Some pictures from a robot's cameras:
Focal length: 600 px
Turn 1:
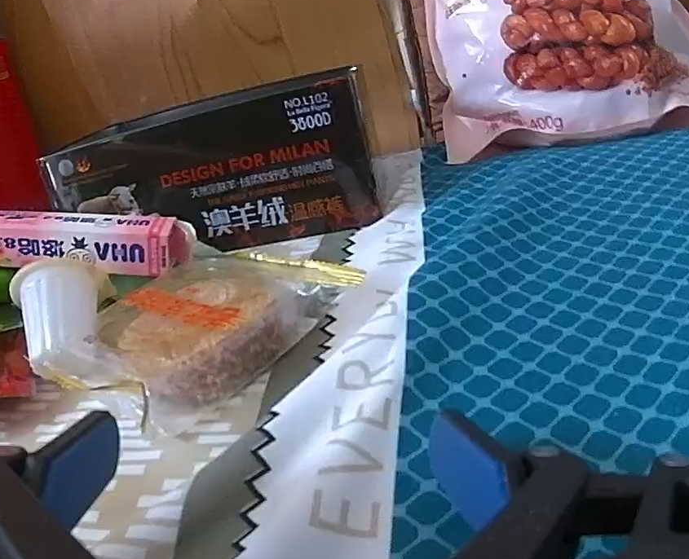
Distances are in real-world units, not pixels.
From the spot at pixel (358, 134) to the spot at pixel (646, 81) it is 0.20 meters.
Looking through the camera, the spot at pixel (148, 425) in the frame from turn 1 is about 0.21 meters away.
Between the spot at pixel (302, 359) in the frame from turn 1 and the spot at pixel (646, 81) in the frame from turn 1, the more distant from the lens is the spot at pixel (646, 81) in the frame from turn 1.
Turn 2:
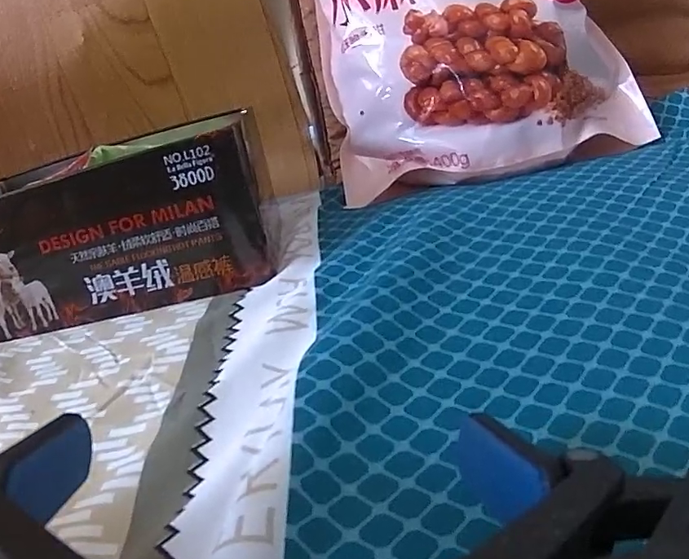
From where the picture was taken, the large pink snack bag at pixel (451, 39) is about 0.34 meters away.
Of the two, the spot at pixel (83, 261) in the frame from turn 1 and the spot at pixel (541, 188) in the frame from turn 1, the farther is the spot at pixel (541, 188) in the frame from turn 1.
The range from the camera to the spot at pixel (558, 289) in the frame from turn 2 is 0.24 meters.
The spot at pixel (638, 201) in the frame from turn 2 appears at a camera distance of 0.29 meters.
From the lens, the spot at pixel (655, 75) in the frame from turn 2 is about 0.45 meters away.
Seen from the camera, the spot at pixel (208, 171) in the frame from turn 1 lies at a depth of 0.33 meters.
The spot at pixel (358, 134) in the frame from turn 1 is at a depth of 0.32 meters.
